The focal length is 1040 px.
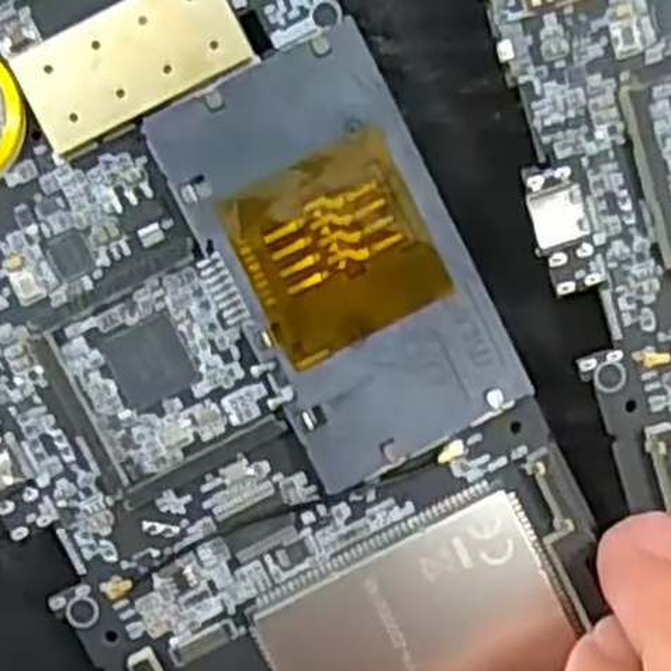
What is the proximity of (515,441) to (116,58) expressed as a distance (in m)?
0.076

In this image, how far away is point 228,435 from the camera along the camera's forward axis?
0.146 metres

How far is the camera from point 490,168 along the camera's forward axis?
15.7 cm

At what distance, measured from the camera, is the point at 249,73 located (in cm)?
14.3

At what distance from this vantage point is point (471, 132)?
15.7 centimetres

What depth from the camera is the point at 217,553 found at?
0.145m

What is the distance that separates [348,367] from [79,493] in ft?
0.136

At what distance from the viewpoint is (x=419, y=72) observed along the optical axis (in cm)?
15.6

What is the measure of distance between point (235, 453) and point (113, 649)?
33 millimetres

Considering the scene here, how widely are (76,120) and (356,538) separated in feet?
0.226

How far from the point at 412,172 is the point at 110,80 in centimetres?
4.2

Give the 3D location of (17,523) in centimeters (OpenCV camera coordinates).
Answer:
(-4.5, 2.6, 14.2)

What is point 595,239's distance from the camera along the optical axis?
0.150 metres

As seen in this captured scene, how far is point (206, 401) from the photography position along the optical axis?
0.145 meters

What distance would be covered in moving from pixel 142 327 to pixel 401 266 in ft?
0.120

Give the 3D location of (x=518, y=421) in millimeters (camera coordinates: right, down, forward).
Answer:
(26, 13, 150)

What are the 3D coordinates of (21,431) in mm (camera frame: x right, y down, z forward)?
(-44, 13, 142)

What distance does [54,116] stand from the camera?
5.49 inches
